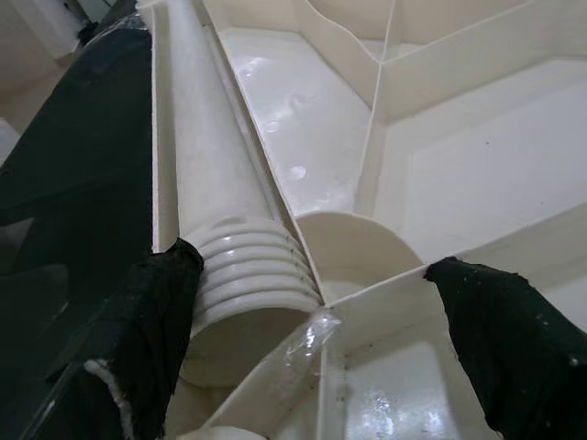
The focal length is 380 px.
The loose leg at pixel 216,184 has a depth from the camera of 13.6 cm.
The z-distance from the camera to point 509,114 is 17.6 cm.
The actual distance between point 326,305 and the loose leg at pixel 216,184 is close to 6.2 cm.
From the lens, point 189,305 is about 9.0 cm away.
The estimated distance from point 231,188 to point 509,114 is 13.7 cm.
